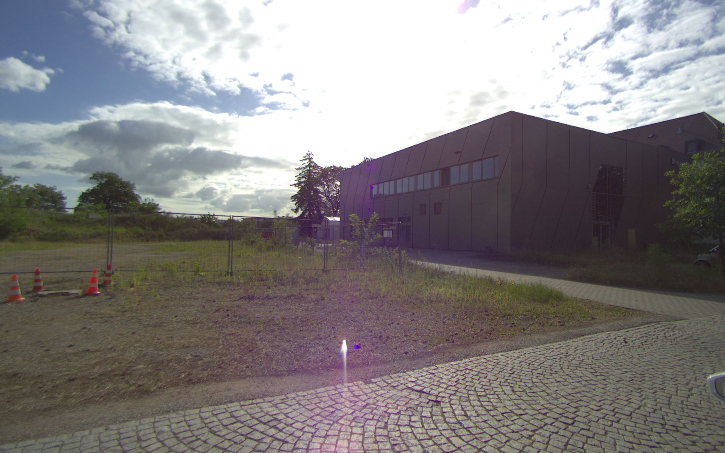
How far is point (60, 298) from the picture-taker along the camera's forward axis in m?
7.08

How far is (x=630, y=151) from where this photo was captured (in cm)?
3437

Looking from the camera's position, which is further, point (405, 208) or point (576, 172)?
point (405, 208)

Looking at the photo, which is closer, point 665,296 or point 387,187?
point 665,296

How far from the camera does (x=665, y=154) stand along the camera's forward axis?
37.5 meters

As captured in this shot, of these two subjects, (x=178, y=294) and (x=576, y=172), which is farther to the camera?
(x=576, y=172)

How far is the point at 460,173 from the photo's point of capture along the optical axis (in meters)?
35.3

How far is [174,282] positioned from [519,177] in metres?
24.7

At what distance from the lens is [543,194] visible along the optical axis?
93.4 feet

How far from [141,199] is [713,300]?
79087mm

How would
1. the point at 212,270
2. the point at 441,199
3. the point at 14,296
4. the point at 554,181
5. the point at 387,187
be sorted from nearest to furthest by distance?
the point at 14,296 < the point at 212,270 < the point at 554,181 < the point at 441,199 < the point at 387,187

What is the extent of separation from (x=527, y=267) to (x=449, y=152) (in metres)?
18.6

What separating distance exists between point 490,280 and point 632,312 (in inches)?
147

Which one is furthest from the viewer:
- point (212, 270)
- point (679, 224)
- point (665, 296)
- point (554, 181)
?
point (554, 181)

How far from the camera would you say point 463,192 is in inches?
1217

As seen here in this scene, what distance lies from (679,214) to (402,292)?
45.6ft

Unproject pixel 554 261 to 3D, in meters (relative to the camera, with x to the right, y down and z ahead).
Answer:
(9.49, 1.57, 18.62)

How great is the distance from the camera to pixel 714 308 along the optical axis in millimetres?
8091

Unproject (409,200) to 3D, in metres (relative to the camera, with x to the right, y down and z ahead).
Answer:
(4.55, -2.84, 37.87)

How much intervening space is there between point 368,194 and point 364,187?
146cm

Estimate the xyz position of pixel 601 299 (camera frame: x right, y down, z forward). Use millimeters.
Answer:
(5620, 1601, 8855)

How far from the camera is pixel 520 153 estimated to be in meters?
27.3

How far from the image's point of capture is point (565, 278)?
12.5 meters
